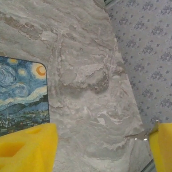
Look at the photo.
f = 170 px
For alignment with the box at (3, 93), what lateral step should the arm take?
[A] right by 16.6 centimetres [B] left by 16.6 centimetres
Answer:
B
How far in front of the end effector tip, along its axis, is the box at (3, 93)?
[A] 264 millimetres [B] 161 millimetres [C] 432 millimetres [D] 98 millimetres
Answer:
B
